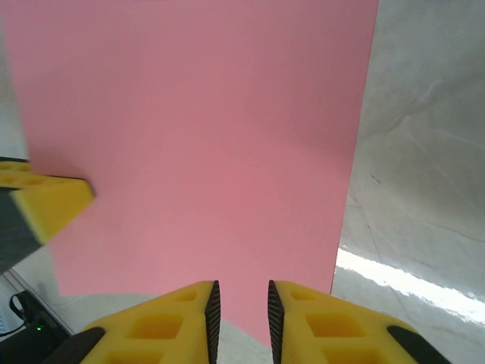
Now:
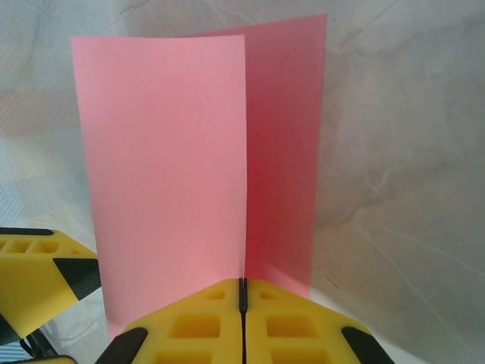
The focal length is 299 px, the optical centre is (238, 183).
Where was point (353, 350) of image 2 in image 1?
on the gripper
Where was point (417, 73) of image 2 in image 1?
[466, 7]
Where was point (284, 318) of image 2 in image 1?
moved
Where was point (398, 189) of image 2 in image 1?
[439, 97]
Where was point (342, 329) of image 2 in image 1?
on the gripper
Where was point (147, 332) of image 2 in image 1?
on the gripper
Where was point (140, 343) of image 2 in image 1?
on the gripper
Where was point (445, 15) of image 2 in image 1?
out of view
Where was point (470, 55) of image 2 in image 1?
out of view
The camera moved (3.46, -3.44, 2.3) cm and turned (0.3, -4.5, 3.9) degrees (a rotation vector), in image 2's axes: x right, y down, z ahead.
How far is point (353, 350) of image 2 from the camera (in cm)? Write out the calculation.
Match in image 1: it moves with the camera, so can't triangulate
Depth by eye ~ 5.4 cm
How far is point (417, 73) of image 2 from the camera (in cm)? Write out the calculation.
Match in image 1: (466, 7)
Lens distortion: small
With the camera's turn undone = (466, 7) rotated by (-0.3, 4.5, -3.9) degrees = (491, -19)
Disparity in y = -19 - 73 = -92 px
Pixels from centre = -19 - 183 = -202 px
Depth = (focal length * move down - pixels from centre * move ahead) / disparity = (299 * (-3.44) - (-202) * 2.3) / (-92) = (-1028.56 - (-464.6)) / (-92) = -563.96 / (-92) = 6.1 cm
